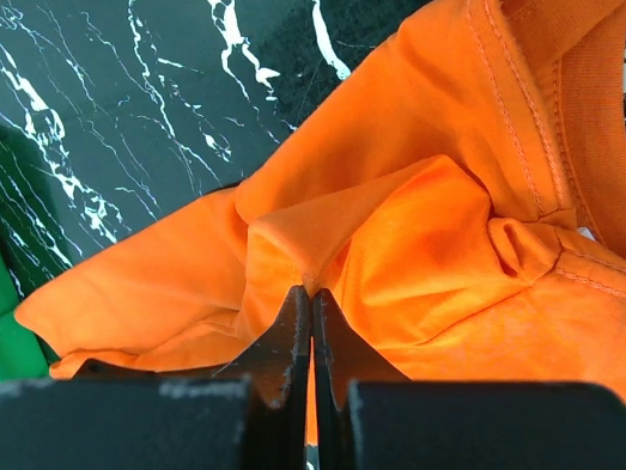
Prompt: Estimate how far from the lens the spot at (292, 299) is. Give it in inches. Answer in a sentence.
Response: The range from the camera to the spot at (292, 299) is 5 in.

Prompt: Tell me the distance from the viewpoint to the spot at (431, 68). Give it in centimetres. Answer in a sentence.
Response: In this image, the depth of the spot at (431, 68) is roughly 16 cm.

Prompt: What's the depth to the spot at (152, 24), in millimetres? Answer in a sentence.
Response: The distance from the camera to the spot at (152, 24) is 238 mm.

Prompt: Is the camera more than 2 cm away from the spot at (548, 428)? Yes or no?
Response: yes

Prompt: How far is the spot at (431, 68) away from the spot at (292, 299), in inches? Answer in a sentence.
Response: Between the spot at (431, 68) and the spot at (292, 299), the distance is 4 in.

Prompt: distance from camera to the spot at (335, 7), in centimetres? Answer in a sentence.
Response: The camera sees the spot at (335, 7) at a depth of 18 cm.

